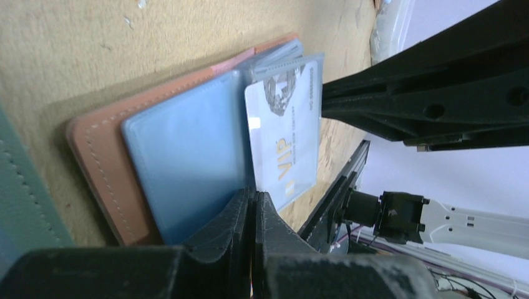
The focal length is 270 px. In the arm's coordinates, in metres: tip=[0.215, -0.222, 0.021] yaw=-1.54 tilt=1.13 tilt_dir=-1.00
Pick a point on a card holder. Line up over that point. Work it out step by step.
Card holder: at (94, 137)
Spot straight below the gripper: (229, 188)
Error right in the picture ~ -0.071 m
Error up in the picture ~ 0.052 m
Picture right, in the arm's axes = (cos(yaw), sin(yaw)) = (cos(-1.54), sin(-1.54)) = (0.031, -1.000)
Picture up, in the arm's axes = (-sin(yaw), cos(yaw)) = (1.000, 0.031)
Move = error right * picture right + error up * picture up = -0.071 * (0.031, -1.000) + 0.052 * (1.000, 0.031) = (0.050, 0.073) m
Target = tip + move = (0.215, -0.222) + (0.050, 0.073) = (0.265, -0.149) m
Distance to move = sqrt(0.050**2 + 0.073**2) = 0.088 m
Lined up to begin with (within 0.02 m)? 0.088 >= 0.02, so no
